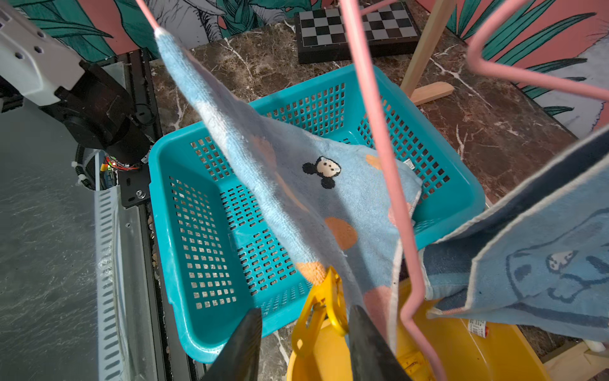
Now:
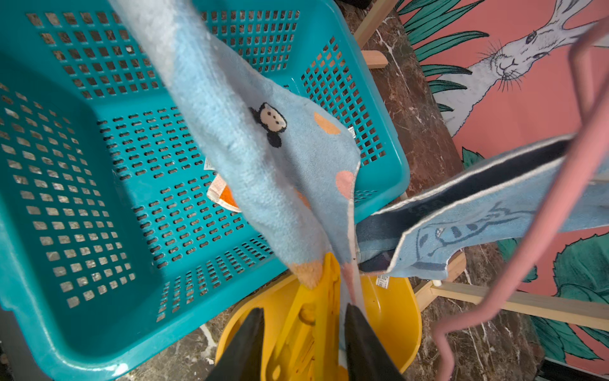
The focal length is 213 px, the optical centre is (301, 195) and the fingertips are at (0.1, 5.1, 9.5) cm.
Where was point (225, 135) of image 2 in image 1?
[250, 184]
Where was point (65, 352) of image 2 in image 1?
[192, 336]
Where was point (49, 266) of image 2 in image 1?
[189, 281]
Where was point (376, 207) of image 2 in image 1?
[439, 234]
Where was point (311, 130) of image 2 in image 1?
[362, 169]
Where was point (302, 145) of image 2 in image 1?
[354, 183]
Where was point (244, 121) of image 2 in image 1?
[261, 175]
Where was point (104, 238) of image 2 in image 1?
[219, 268]
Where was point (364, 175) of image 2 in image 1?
[431, 204]
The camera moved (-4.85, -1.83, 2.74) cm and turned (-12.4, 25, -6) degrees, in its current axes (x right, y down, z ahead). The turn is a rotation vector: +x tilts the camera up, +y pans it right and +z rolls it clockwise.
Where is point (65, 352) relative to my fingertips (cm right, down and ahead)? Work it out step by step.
Same point in image 1: (192, 336)
Lens distortion: small
Corrected for the turn = (192, 336) rotated by (12.4, -25, 6) degrees = (39, 299)
Disparity in y = 299 - 352 = -53 px
Pixels from centre = 299 - 195 = 104 px
Depth = (focal length * move down - pixels from centre * move ahead) / disparity = (213 * (-1.83) - 104 * 2.74) / (-53) = (-389.79 - 284.96) / (-53) = -674.75 / (-53) = 12.7 cm
Right of the camera ~ -14.1 cm
Down from the camera ~ 8.7 cm
Offset = (right, down, depth) - fingertips = (-14.1, 8.7, 12.7) - (0.1, 5.1, 9.5) = (-14.2, 3.6, 3.2) cm
Is that point where the fingertips would close? no
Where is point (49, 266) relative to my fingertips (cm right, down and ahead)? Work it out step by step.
Same point in image 1: (189, 281)
Lens distortion: small, but non-square pixels can throw off triangulation
Depth ~ 13.4 cm
Right of the camera ~ -15.9 cm
Down from the camera ~ 4.1 cm
Offset = (right, down, depth) - fingertips = (-15.9, 4.1, 13.4) - (0.1, 5.1, 9.5) = (-16.0, -1.0, 3.9) cm
Is that point where the fingertips would close? no
